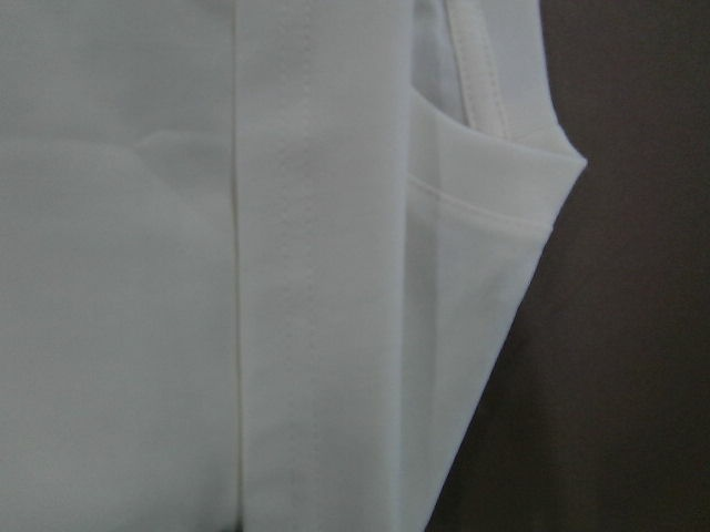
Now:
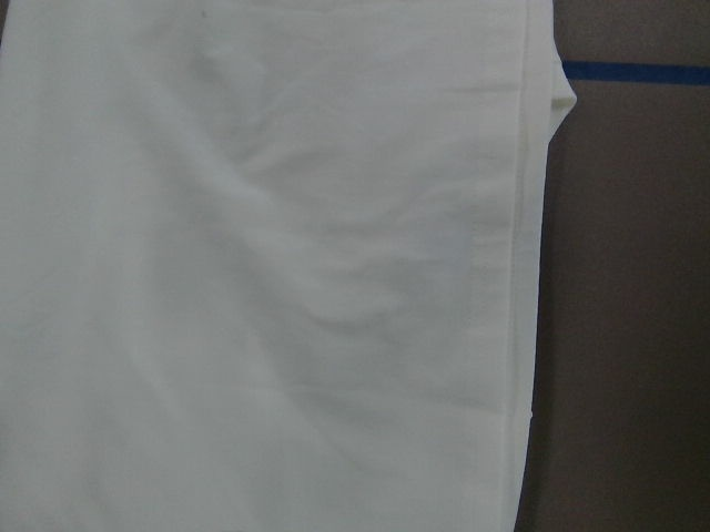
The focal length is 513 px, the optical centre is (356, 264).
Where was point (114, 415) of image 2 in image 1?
out of view
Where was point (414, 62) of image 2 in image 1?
out of view
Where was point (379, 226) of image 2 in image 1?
out of view
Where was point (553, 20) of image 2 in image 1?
out of view
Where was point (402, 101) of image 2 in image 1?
out of view
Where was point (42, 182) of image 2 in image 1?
out of view
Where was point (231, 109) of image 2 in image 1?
out of view
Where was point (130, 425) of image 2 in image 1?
out of view
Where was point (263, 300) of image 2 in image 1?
out of view
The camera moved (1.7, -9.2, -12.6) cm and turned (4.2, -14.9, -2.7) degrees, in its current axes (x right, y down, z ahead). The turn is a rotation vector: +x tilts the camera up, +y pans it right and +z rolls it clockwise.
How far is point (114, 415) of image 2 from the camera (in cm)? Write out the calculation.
Same point in image 1: out of view, so can't triangulate
Estimated depth ~ 28.5 cm
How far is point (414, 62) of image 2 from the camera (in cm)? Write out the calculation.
Same point in image 1: out of view, so can't triangulate
Estimated depth ~ 28.1 cm
